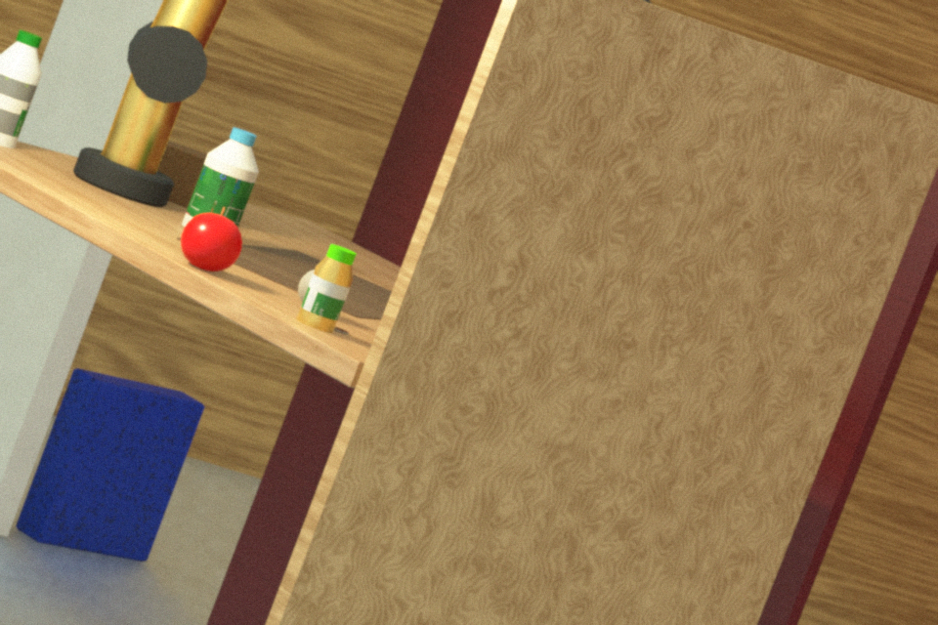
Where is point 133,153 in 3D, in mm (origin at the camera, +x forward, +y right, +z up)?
(4885, -409, 193)

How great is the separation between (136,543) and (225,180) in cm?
189.6

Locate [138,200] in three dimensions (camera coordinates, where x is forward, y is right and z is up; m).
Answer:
(4.874, -0.402, 0.136)

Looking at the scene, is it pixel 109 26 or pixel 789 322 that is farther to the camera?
pixel 109 26

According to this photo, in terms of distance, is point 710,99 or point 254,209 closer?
point 710,99

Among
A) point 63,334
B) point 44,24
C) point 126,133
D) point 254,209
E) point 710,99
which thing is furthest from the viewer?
point 44,24

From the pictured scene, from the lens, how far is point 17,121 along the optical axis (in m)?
4.927

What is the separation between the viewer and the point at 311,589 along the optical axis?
4252 mm

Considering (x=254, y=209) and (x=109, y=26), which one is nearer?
(x=254, y=209)

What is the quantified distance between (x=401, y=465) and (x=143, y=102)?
2.631ft

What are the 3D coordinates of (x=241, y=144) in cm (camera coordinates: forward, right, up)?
(480.1, -27.2, 20.2)

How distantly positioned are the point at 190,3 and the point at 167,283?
515mm

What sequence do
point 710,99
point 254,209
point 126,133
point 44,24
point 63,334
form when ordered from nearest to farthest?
point 710,99, point 126,133, point 254,209, point 63,334, point 44,24

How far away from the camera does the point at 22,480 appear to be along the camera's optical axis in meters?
6.377

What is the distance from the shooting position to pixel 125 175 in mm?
4862

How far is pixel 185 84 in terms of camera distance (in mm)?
4864

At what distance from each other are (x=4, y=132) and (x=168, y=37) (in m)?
0.245

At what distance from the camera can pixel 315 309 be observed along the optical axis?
4.365 m

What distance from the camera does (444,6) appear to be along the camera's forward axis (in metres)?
5.433

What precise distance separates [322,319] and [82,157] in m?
0.643

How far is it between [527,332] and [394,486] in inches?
8.81

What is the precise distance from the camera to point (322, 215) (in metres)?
7.693

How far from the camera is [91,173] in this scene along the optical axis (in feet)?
15.990
